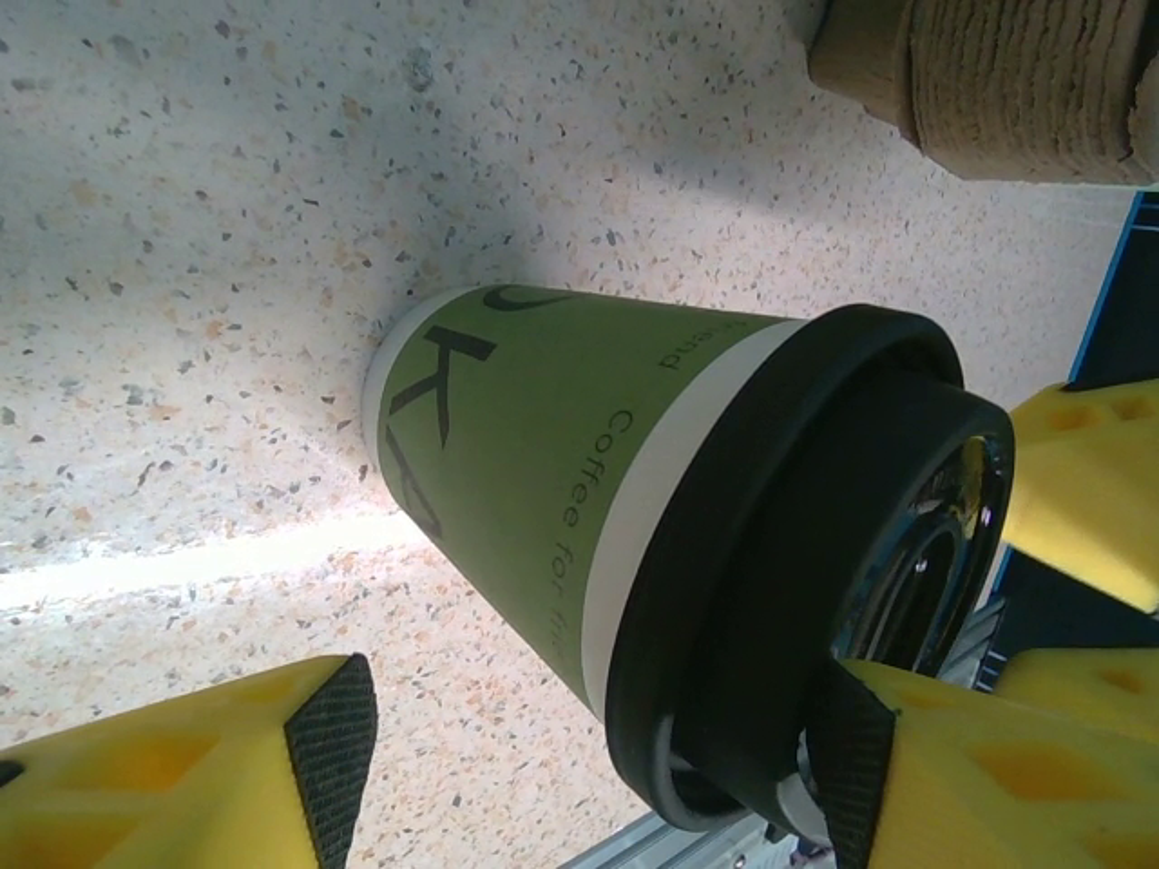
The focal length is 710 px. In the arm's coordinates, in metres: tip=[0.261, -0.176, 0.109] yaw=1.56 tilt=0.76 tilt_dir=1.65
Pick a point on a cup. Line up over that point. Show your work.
Cup: at (545, 455)
Going straight down, the gripper lands at: (589, 692)
Offset right in the image ≈ 0.016 m, after correcting for the viewing angle (in raw pixels, the point is left of the landing spot)
Offset up in the image ≈ 0.020 m
Image right, in the arm's axes = (cos(yaw), sin(yaw)) = (cos(1.56), sin(1.56)) = (0.011, 1.000)
Image up, in the arm's axes = (-sin(yaw), cos(yaw)) = (-1.000, 0.011)
Move = offset right × image right + offset up × image up = 0.016 × (0.011, 1.000) + 0.020 × (-1.000, 0.011) = (-0.020, 0.016) m
Goal = tip + move = (0.261, -0.176) + (-0.020, 0.016) = (0.241, -0.160) m
Length of the move = √((-0.020)² + 0.016²) = 0.026 m
Lined up to begin with (within 0.02 m)? 0.026 ≥ 0.02, so no
